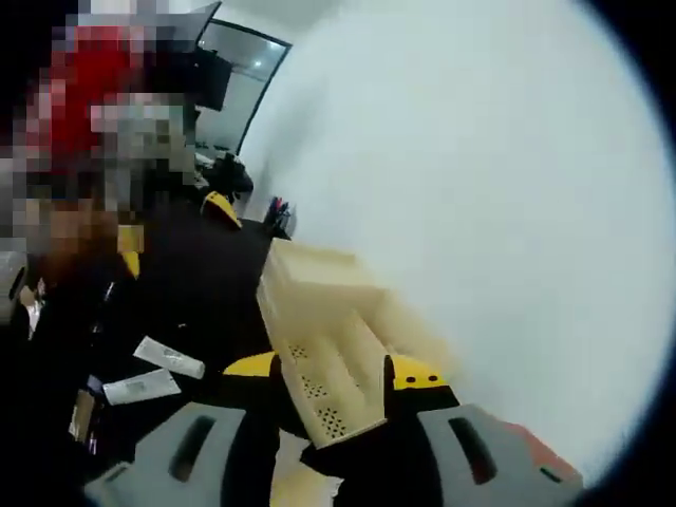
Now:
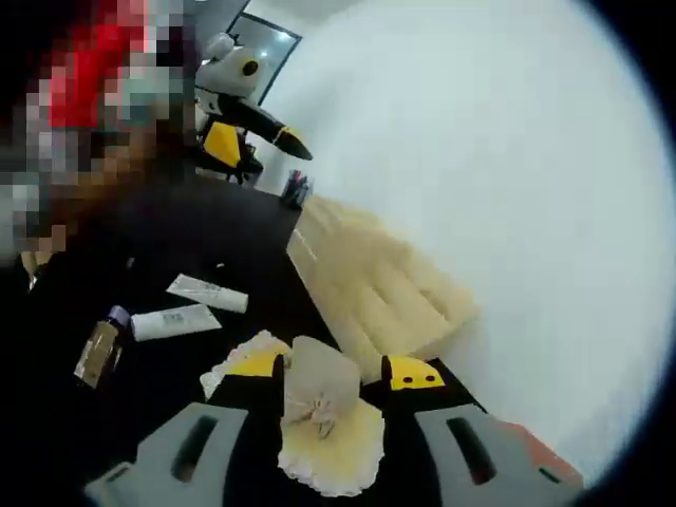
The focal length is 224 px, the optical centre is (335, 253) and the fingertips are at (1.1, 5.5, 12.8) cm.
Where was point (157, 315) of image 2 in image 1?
[123, 384]
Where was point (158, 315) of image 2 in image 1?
[124, 384]
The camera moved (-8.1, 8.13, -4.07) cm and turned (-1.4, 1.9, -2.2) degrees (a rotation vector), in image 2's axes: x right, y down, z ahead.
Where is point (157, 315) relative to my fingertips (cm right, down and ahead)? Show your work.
Match in image 1: (123, 384)
Lens distortion: too large to triangulate
Depth ≈ 17.4 cm
Right of the camera ≈ -18.7 cm
Down from the camera ≈ 6.5 cm
Offset = (right, down, depth) − fingertips = (-18.7, 6.5, 17.4) − (1.1, 5.5, 12.8) = (-19.8, 1.0, 4.6) cm
Between the fingers? no
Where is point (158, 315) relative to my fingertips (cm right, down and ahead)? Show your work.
Match in image 1: (124, 384)
Lens distortion: too large to triangulate
Depth ≈ 17.6 cm
Right of the camera ≈ -18.8 cm
Down from the camera ≈ 6.6 cm
Offset = (right, down, depth) − fingertips = (-18.8, 6.6, 17.6) − (1.1, 5.5, 12.8) = (-19.9, 1.1, 4.8) cm
Between the fingers? no
